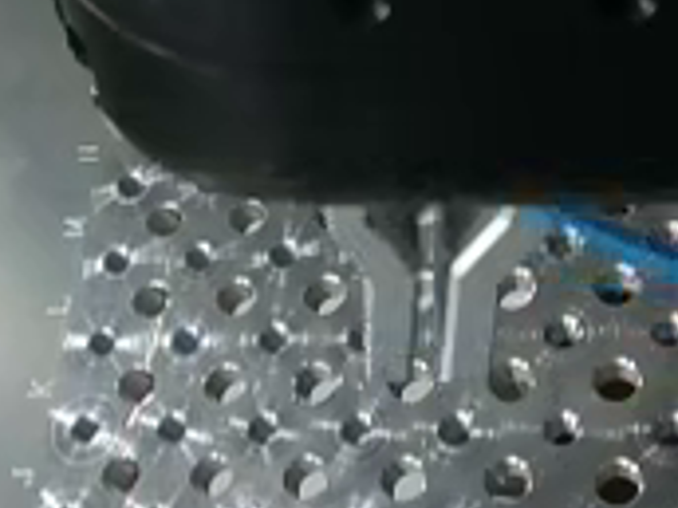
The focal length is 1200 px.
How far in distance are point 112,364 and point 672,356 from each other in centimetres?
11.8

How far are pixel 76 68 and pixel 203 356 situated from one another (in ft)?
0.299

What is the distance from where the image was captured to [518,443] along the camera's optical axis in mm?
231

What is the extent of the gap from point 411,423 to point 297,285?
0.134ft

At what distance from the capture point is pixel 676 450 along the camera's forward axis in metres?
0.222

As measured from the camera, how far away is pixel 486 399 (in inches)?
9.27

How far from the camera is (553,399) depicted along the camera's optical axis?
0.232 m

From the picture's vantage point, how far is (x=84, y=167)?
288mm

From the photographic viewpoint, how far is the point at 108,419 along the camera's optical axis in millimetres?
256

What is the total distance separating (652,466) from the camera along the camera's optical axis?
0.729 ft

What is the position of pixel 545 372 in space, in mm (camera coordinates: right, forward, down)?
(40, 234, 23)

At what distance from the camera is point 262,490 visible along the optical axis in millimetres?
240

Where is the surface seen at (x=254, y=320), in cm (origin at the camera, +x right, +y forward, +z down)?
(-1.8, 25.7, 1.4)

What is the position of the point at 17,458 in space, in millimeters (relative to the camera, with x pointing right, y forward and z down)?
(-69, 258, 44)

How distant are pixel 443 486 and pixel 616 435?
0.034 metres

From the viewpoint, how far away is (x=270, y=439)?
24.5 cm

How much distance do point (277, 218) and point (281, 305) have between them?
0.85 inches
